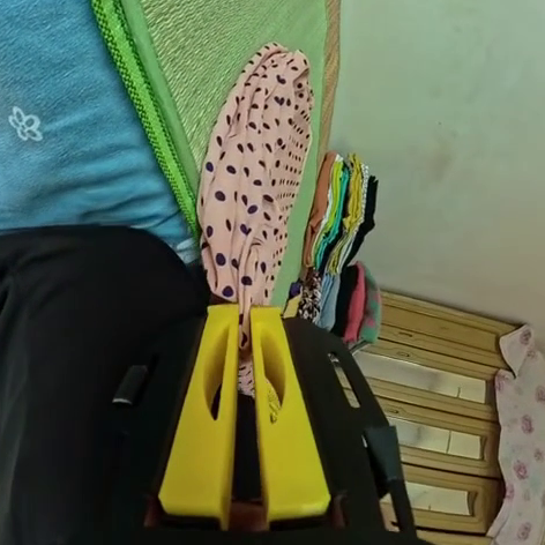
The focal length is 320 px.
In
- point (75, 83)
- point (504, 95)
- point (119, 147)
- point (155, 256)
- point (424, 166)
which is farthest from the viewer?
point (424, 166)

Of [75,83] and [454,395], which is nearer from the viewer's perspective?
[75,83]

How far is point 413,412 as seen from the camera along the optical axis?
2383mm

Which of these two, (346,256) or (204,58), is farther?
(346,256)

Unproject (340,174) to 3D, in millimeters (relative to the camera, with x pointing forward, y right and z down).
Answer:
(1667, 355, -516)

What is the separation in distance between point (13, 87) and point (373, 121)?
1.719 m

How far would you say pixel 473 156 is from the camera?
153.2 centimetres

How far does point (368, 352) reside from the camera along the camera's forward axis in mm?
2659

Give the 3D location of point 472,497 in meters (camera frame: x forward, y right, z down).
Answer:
(1.974, 1.724, 1.773)

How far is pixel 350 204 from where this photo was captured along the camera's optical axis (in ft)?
5.102

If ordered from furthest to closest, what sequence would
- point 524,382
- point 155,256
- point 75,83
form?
point 524,382 > point 155,256 > point 75,83

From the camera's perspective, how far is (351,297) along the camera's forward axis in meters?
2.276

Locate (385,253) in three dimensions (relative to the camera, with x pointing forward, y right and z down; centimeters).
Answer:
(250.1, 88.9, -16.6)

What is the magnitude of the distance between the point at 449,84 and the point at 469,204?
818 millimetres

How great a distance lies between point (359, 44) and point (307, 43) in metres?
0.735

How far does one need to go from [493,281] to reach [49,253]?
289.2 centimetres

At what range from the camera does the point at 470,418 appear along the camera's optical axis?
2.318 m

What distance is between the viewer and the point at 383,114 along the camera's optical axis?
1.520m

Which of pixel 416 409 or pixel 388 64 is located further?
pixel 416 409

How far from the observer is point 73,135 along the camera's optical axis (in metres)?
0.199

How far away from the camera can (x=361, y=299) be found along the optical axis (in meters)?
2.260

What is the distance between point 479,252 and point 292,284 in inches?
62.46

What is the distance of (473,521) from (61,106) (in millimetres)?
3216
